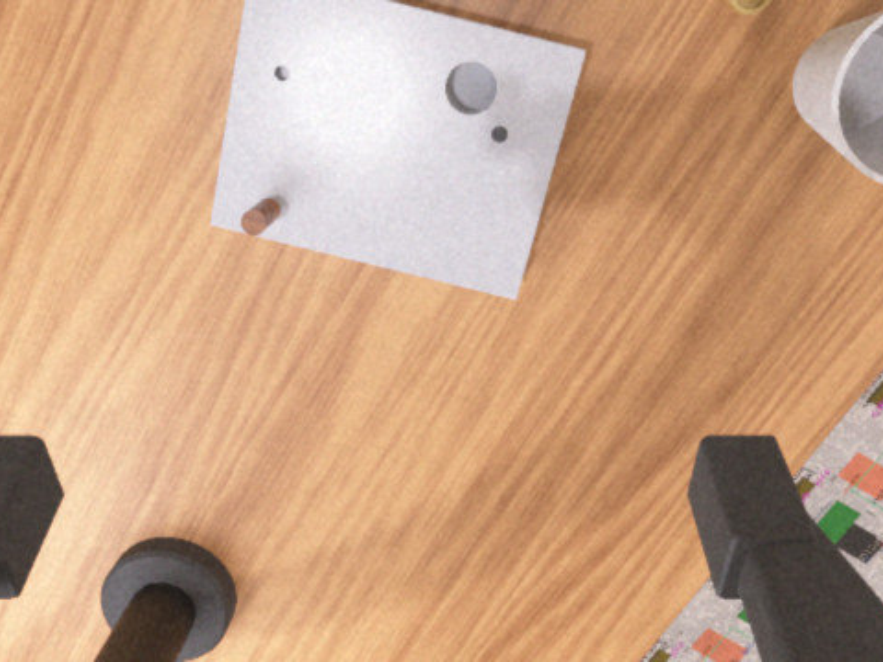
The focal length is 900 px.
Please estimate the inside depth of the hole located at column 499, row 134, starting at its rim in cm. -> 1.1
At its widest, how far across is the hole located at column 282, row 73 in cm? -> 0.8
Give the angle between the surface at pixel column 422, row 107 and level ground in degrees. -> 0
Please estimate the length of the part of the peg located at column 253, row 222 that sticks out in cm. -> 3.4
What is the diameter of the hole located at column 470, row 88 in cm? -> 2.7
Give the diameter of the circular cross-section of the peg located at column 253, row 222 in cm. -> 1.3
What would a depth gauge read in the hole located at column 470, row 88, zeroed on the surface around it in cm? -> 2.0
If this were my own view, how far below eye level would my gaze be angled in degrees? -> 71
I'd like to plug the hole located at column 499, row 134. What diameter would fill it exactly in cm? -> 0.9
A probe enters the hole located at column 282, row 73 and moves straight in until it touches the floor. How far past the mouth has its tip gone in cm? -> 1.0
